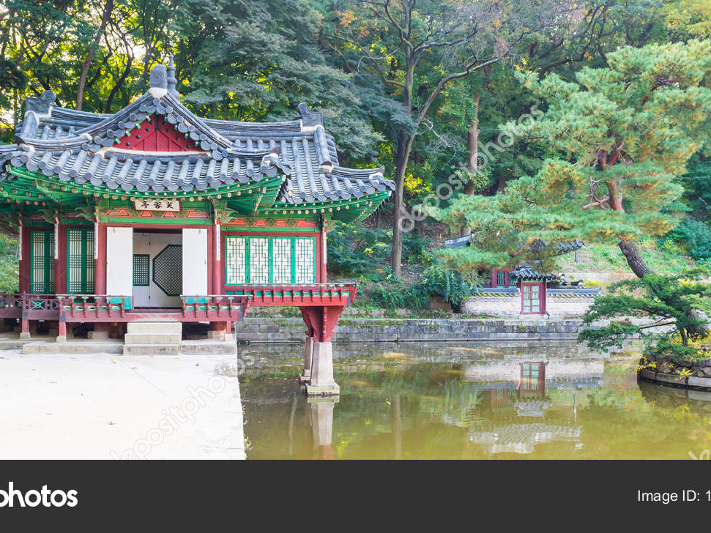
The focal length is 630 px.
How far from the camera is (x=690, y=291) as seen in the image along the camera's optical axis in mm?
12822

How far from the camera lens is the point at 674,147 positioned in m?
12.9

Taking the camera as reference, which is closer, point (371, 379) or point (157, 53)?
point (371, 379)

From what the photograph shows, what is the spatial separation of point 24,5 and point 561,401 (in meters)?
21.9

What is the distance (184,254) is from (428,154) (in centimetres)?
1964

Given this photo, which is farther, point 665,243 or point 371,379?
point 665,243

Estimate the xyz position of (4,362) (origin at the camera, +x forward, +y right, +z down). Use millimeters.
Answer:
(9265, -4858, 1331)

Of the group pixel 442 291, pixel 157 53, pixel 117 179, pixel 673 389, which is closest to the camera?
pixel 117 179

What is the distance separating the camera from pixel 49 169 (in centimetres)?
934

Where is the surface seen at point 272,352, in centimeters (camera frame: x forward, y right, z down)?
(1902, -243, 255)

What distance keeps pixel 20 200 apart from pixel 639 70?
12298 millimetres

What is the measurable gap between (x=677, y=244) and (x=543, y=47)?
12.7 meters

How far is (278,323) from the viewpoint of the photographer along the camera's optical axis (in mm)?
21590

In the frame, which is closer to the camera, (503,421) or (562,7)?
(503,421)

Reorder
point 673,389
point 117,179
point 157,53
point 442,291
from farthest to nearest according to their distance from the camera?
point 157,53 > point 442,291 > point 673,389 > point 117,179

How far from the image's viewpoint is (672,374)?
13140mm

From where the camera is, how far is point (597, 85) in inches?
530

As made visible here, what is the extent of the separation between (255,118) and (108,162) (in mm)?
16278

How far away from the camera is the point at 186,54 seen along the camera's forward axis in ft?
91.2

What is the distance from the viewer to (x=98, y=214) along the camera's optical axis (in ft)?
34.3

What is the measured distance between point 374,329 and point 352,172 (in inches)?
437

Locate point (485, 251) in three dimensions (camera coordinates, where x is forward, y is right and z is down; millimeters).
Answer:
(14246, 2962, -339)

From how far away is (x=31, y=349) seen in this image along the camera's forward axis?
10.0 meters
